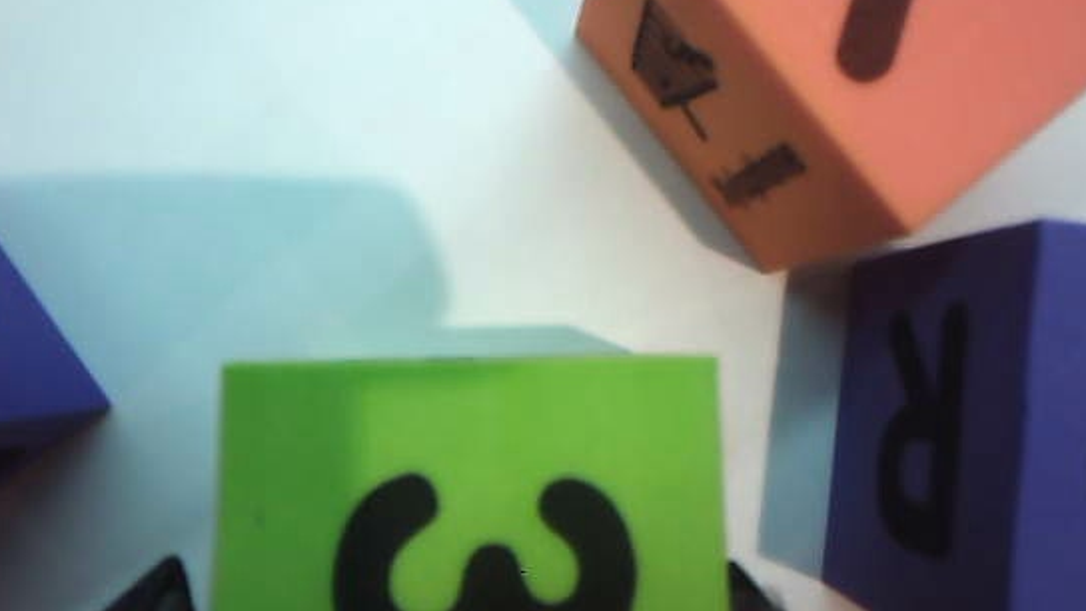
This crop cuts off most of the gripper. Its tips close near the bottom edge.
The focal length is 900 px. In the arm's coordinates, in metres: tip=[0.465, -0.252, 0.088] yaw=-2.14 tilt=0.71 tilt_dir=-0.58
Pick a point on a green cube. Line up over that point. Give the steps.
Green cube: at (492, 534)
Going straight down, the gripper lands at: (449, 595)
Error right in the image ≈ 0.005 m
Error up in the image ≈ 0.008 m
Image right, in the arm's axes = (cos(yaw), sin(yaw)) = (cos(-2.14), sin(-2.14)) = (-0.539, -0.842)
Image up, in the arm's axes = (-sin(yaw), cos(yaw)) = (0.842, -0.539)
Move = error right × image right + error up × image up = 0.005 × (-0.539, -0.842) + 0.008 × (0.842, -0.539) = (0.004, -0.009) m
New position = tip + move = (0.465, -0.252) + (0.004, -0.009) = (0.469, -0.261) m
Length of the move = √(0.004² + (-0.009)²) = 0.010 m
Already lined up (within 0.02 m)? 0.010 < 0.02, so yes
